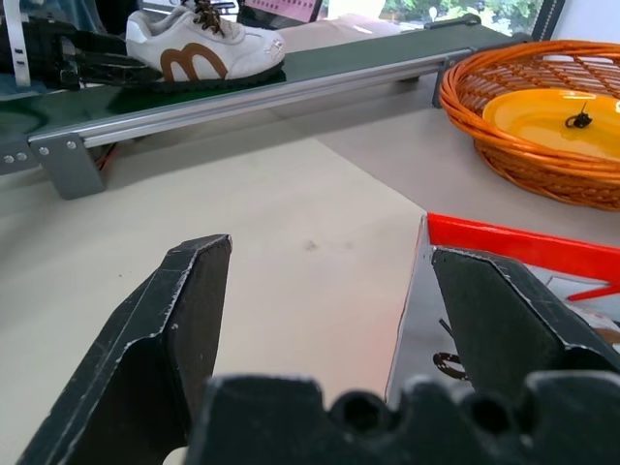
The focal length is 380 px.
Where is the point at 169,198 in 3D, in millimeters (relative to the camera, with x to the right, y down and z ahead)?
(-133, -33, 376)

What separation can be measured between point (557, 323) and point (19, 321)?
0.333m

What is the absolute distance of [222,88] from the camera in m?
0.389

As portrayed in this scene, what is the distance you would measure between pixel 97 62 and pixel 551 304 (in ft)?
1.289

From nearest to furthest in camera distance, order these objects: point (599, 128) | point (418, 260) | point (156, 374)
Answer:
point (156, 374)
point (418, 260)
point (599, 128)

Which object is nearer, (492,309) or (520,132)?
(492,309)

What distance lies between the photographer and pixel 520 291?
0.069 metres

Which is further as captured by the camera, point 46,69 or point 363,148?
point 363,148

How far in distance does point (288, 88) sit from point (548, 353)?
1.234 ft

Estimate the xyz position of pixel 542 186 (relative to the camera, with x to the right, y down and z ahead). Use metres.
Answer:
(0.211, -0.040, 0.339)

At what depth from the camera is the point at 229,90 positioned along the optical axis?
15.17 inches

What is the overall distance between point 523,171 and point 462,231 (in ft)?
0.542

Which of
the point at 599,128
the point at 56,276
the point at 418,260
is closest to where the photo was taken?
the point at 418,260

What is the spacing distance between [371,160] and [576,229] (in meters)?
0.198

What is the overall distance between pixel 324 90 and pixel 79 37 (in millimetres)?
235

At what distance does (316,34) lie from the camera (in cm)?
74.3

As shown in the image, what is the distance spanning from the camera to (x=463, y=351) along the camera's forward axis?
0.297 ft

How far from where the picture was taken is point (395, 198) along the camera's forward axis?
0.364 meters

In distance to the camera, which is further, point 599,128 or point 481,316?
point 599,128

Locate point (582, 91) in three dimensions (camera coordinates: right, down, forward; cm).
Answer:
(30.3, -15.3, 41.6)

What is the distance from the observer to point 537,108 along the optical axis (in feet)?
1.386

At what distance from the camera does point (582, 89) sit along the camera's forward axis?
44.6cm

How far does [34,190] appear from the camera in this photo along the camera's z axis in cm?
38.6
